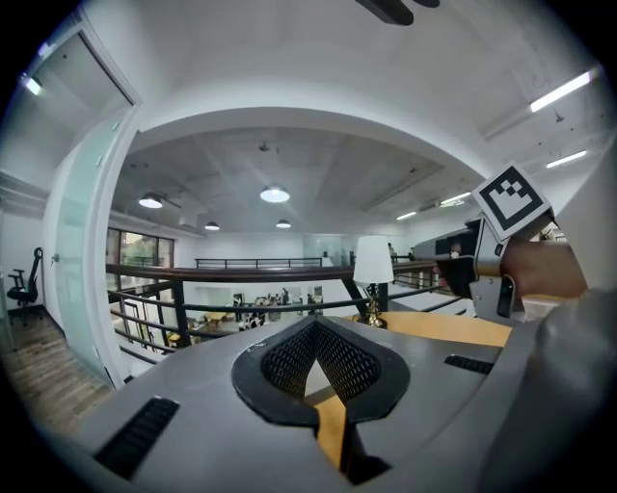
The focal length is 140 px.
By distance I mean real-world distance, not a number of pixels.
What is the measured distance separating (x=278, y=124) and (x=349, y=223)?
5.34 m

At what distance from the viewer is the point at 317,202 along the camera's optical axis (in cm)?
540.3

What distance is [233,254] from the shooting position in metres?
5.20

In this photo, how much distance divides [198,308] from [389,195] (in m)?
5.74

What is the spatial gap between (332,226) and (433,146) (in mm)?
4851

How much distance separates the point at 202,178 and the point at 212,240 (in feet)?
8.62

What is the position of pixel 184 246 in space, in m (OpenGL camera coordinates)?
(-5.103, -0.035, -4.735)

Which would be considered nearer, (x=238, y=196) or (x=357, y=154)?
(x=357, y=154)

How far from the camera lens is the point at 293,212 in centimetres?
534.2

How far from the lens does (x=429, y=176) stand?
132.86 inches

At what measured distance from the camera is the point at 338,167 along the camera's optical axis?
356.6 cm

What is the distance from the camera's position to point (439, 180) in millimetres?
3425

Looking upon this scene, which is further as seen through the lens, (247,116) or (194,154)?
(194,154)

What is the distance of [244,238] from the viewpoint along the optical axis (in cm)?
535.4

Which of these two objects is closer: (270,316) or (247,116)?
(247,116)

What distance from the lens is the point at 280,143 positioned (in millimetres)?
2672

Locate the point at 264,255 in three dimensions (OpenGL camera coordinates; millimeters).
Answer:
(-1837, -365, -5410)

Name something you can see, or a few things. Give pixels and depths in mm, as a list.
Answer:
- railing (193, 280): 706 mm
